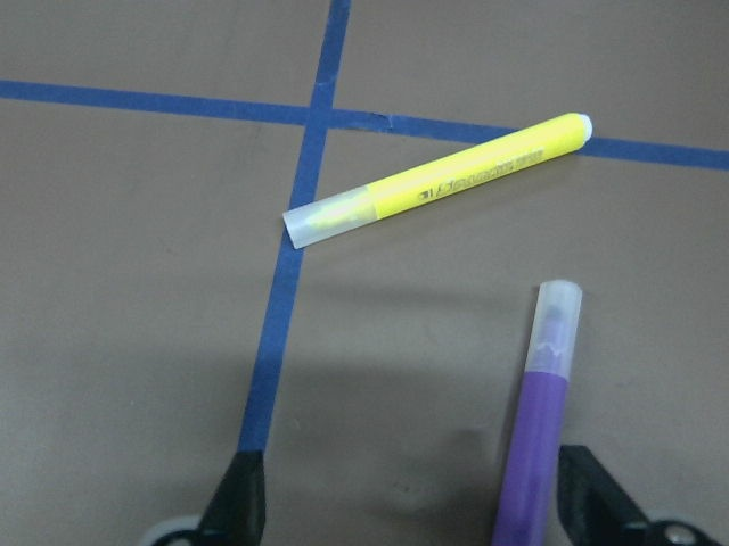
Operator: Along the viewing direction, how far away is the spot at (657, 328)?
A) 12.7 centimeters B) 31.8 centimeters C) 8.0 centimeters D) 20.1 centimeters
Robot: D
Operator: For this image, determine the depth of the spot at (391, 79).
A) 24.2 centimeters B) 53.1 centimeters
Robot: A
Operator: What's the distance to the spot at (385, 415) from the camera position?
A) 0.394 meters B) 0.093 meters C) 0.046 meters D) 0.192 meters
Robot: D
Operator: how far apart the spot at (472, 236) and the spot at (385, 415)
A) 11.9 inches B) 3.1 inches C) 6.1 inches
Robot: B
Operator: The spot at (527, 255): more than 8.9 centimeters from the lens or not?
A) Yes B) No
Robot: A
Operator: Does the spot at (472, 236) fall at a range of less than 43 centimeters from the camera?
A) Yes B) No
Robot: A
